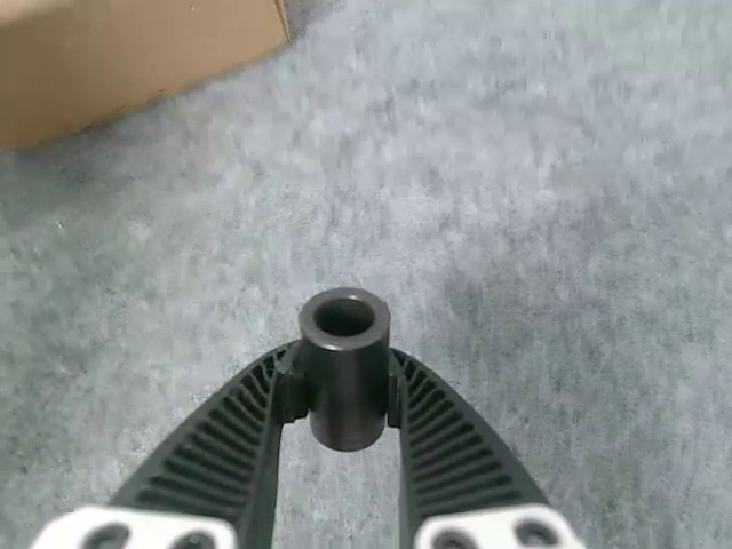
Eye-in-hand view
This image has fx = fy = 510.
- What's the depth to the short black cylindrical sleeve at (344,366)?
A: 178 millimeters B: 110 millimeters
- B
- How far from pixel (264,408) is the short black cylindrical sleeve at (344,366)? In millimetres, please.
- 18 millimeters
- How far is pixel (264,408) from where the picture was taken?
A: 105 millimeters B: 68 millimeters C: 162 millimeters D: 248 millimeters
- A
- Give the depth of pixel (404,126) relative to the camera.
A: 390 millimeters B: 597 millimeters C: 255 millimeters D: 167 millimeters
- C
